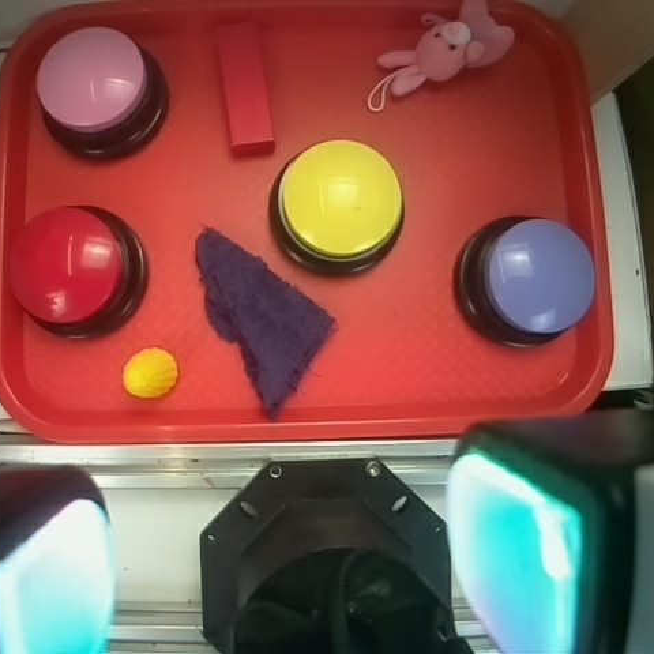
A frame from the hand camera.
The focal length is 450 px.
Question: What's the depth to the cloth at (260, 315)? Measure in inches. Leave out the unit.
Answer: 11.0

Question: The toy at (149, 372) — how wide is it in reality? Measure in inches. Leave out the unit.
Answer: 1.4

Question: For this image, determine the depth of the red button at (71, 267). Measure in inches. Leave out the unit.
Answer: 10.4

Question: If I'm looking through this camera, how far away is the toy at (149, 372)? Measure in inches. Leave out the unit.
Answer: 10.4

